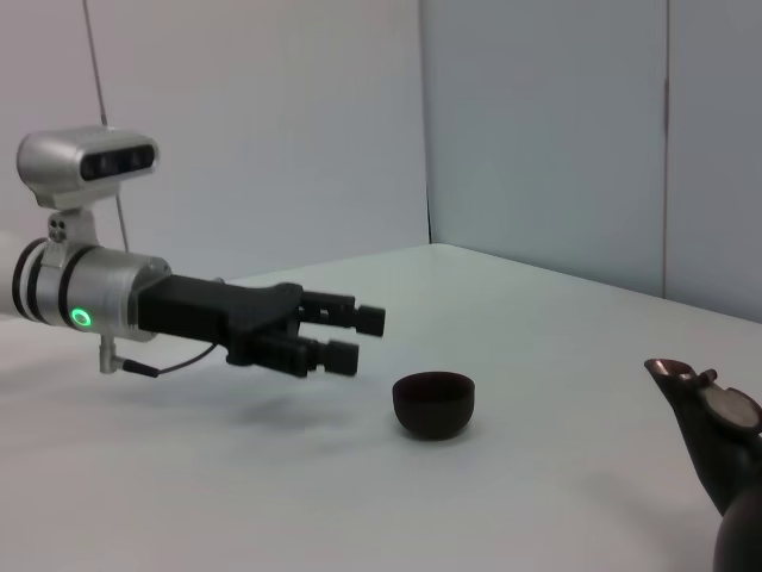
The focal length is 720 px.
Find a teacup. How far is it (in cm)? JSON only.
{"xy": [435, 403], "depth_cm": 42.2}
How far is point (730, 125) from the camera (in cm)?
59.1
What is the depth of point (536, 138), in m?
0.788
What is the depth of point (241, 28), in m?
0.812
